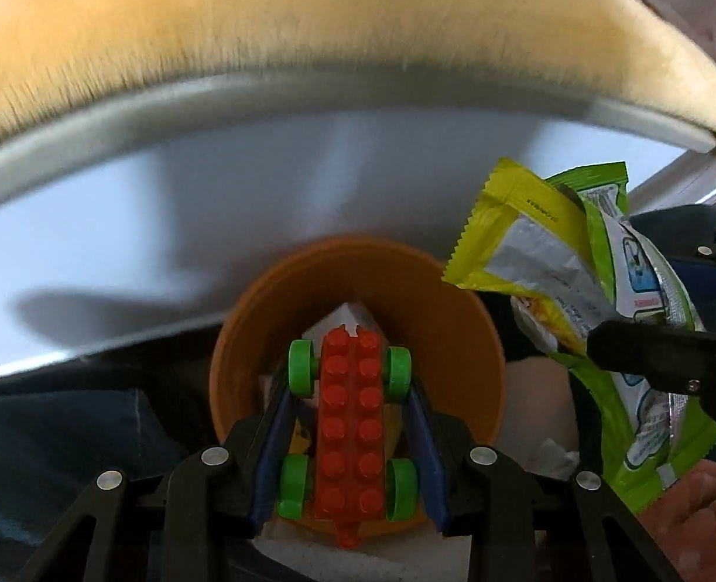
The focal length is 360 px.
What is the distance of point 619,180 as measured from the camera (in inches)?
4.17

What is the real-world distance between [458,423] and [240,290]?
1.028 ft

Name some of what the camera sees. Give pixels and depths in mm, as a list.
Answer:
- red toy brick car (349, 426): 94 mm
- orange bin (442, 309): 332 mm

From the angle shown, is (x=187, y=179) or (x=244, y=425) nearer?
(x=244, y=425)

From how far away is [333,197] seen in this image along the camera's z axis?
0.812 feet

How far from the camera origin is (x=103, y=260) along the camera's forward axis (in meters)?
0.215

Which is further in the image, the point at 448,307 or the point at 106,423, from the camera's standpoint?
the point at 448,307

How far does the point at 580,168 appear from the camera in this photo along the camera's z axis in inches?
4.30

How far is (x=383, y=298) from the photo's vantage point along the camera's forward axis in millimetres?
380

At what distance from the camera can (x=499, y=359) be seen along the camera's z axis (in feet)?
0.922

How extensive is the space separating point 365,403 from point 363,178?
0.569ft

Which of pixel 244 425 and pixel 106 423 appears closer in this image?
pixel 244 425

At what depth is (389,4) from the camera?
8.8 centimetres

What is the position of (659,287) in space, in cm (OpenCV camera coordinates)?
(9.0, -0.2, 7.9)

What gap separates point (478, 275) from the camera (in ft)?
0.366

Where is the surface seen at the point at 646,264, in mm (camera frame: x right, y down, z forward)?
(85, -8, 81)

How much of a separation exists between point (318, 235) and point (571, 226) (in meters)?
0.228
